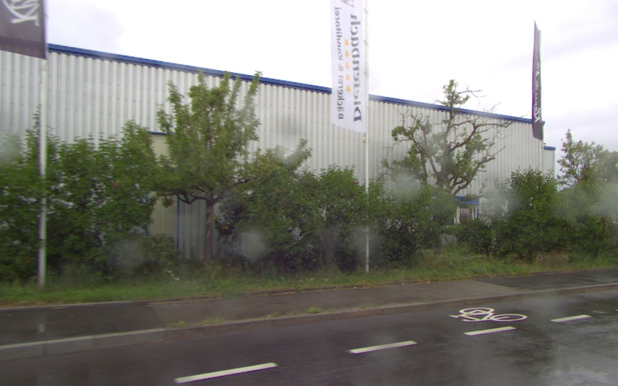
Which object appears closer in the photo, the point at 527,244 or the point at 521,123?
the point at 527,244

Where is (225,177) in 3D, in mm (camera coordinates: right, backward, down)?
(-1850, -9424, -329)

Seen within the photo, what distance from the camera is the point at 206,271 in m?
9.37

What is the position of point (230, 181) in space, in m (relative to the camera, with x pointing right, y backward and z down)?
(-1.68, -9.14, -0.23)

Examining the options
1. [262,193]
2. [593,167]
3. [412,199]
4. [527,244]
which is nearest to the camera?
[262,193]

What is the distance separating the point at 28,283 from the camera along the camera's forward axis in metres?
7.25

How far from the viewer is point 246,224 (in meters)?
9.20

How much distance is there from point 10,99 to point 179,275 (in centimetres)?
648

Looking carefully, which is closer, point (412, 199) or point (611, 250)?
point (412, 199)

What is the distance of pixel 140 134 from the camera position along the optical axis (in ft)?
30.3

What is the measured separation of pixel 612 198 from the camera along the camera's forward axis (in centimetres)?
1613

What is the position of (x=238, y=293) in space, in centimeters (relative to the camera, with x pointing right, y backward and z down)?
(-132, -789, 180)

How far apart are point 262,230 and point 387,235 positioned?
386cm

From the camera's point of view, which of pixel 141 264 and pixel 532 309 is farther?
pixel 532 309

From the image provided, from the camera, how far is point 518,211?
13665mm

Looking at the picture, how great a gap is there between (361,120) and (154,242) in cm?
583

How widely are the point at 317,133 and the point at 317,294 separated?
7672 mm

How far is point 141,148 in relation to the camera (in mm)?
8766

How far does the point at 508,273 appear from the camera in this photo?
11.8m

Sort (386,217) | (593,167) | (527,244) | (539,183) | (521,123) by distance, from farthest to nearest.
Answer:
(593,167), (521,123), (527,244), (539,183), (386,217)

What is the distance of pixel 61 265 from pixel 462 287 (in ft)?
26.6

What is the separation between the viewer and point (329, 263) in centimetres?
1107

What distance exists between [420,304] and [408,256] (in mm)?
5229
